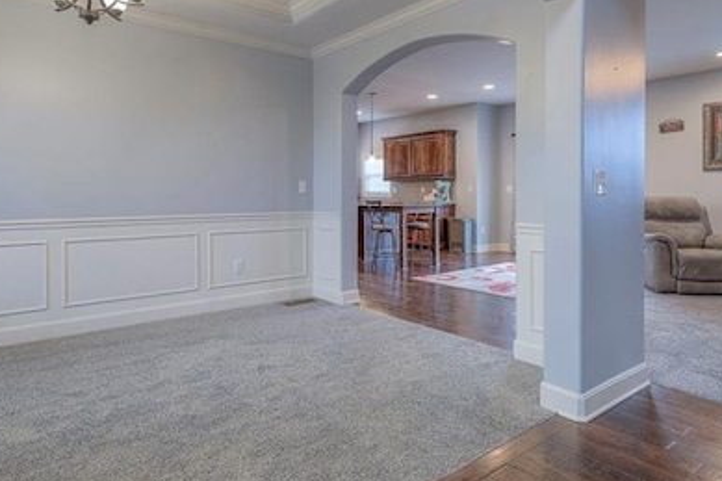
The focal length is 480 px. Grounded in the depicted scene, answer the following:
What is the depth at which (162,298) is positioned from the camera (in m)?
4.15

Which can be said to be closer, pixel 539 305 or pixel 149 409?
pixel 149 409

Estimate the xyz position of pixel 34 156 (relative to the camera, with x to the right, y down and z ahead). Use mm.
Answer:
(-2432, -633, 3480)

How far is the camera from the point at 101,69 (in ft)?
12.0

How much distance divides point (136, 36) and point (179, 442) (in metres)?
3.23

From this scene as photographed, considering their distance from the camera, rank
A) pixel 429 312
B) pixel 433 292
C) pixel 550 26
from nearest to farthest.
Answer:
pixel 550 26, pixel 429 312, pixel 433 292

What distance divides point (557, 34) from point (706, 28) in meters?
3.56

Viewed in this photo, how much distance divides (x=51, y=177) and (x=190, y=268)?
1.31 meters

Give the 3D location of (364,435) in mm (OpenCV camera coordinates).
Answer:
(14, 861, 2219)

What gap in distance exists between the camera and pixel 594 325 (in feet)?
7.90

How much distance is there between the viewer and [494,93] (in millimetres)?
7625

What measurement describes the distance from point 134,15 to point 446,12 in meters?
2.52

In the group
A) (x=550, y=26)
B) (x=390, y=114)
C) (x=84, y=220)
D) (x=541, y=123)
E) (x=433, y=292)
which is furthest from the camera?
(x=390, y=114)

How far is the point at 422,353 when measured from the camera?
331 centimetres

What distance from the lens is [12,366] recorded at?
307 cm

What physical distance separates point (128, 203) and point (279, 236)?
4.73 ft

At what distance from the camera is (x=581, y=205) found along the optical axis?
2274 mm

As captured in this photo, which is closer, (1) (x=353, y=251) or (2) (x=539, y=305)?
(2) (x=539, y=305)

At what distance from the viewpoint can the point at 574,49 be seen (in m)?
2.24

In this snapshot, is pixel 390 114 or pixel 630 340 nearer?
pixel 630 340

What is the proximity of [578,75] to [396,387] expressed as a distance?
1886 mm

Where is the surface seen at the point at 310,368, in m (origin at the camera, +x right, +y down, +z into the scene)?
(-0.31, 0.78, 3.02)

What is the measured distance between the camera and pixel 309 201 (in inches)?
198
